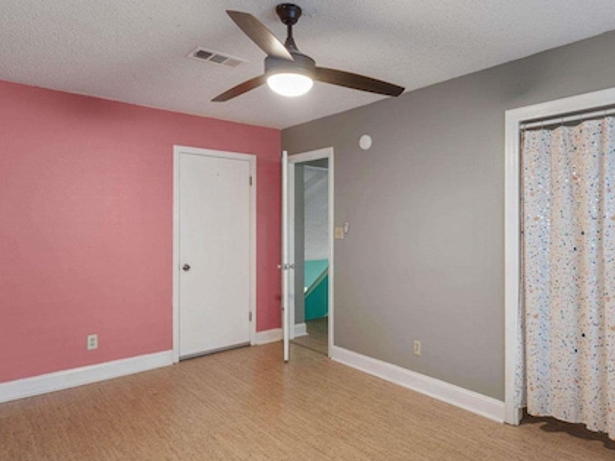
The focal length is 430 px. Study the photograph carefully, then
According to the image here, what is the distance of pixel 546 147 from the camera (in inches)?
105

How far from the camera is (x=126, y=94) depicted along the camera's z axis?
3.90 m

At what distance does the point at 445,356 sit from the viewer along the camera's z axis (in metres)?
3.29

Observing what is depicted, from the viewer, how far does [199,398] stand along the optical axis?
353 cm

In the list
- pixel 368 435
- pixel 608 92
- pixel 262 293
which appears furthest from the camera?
pixel 262 293

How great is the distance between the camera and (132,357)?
422cm

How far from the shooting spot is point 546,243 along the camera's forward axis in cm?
269

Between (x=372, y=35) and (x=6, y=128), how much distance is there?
2.97 meters

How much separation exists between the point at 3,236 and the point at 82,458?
1.91 metres

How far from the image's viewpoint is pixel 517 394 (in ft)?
9.16

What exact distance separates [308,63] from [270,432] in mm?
2320

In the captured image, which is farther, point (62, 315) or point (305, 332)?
point (305, 332)

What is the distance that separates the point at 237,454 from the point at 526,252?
88.2 inches

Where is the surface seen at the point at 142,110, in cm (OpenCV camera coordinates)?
(-154, -115, 426)

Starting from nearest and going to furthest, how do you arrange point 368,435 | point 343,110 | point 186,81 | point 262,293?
1. point 368,435
2. point 186,81
3. point 343,110
4. point 262,293

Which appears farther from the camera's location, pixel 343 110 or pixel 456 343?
pixel 343 110

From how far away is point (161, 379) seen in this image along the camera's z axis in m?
4.00

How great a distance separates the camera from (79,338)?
3967 millimetres

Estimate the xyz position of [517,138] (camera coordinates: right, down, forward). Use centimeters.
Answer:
(144, -63, 279)

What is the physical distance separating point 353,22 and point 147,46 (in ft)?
4.40

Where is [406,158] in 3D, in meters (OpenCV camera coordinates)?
(0.86, -0.62, 3.62)

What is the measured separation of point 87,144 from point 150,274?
130 centimetres

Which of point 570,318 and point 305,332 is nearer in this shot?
point 570,318
